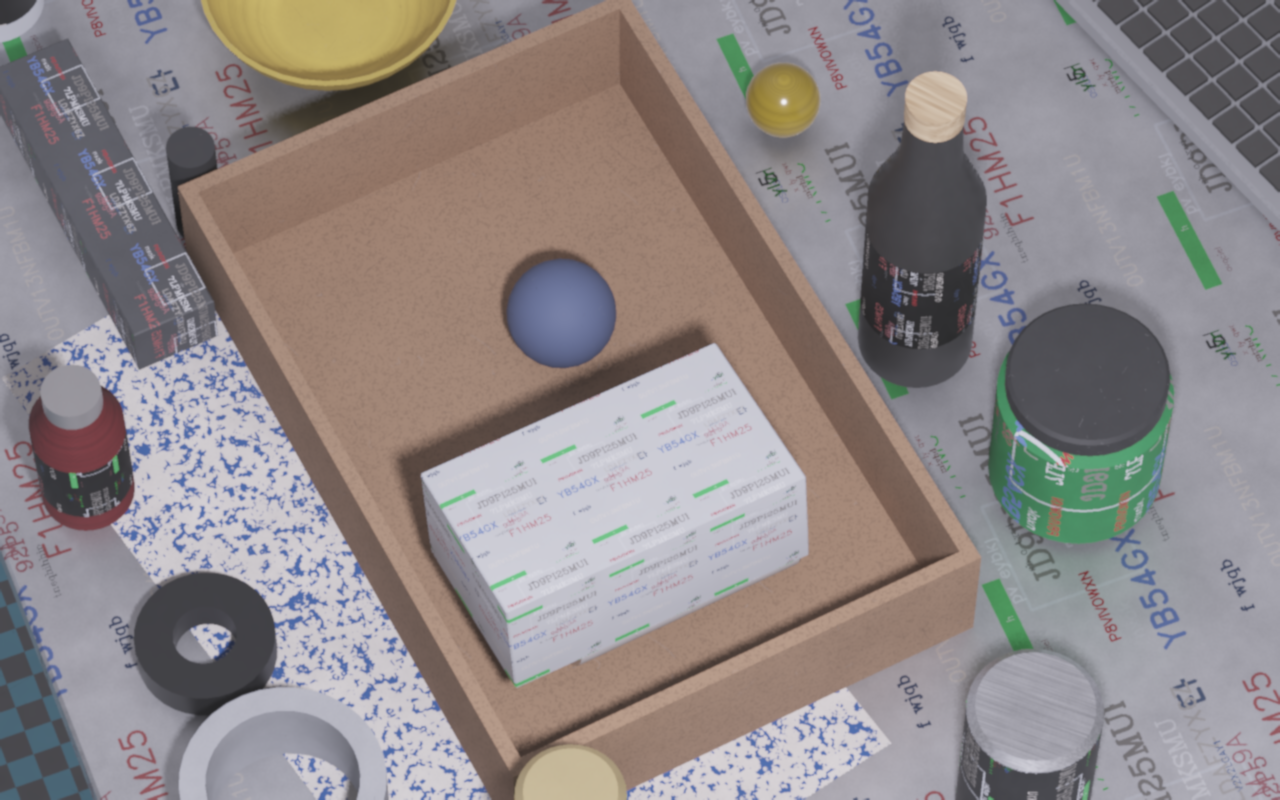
### From the camera, how far is the bottle at (x=923, y=243)?
2.75 metres.

### the depth at the ball at (x=561, y=313)?
2.83 metres.

### Tell me the distance from the viewpoint to the surface at (x=723, y=287).
2.90 metres.

